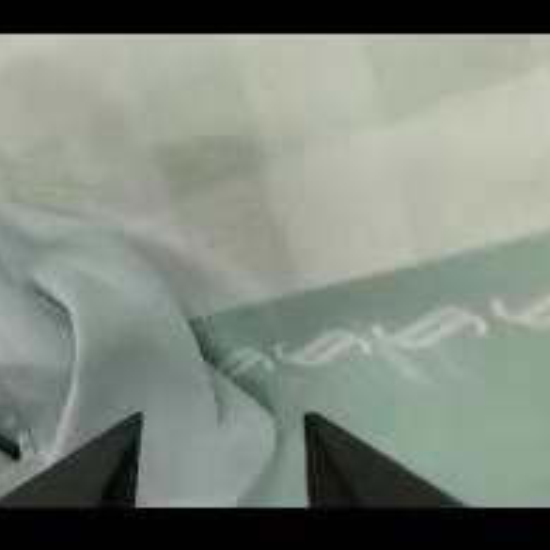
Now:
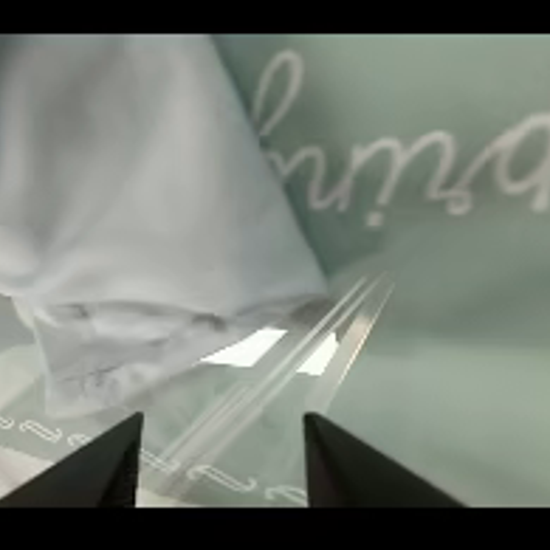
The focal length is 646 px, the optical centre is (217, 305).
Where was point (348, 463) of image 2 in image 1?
on the gripper
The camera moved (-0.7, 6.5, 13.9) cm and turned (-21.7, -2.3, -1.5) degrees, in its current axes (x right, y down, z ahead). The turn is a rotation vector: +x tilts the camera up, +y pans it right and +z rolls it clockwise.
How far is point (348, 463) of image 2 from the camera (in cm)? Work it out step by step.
Same point in image 1: it moves with the camera, so can't triangulate
Depth ≈ 15.6 cm
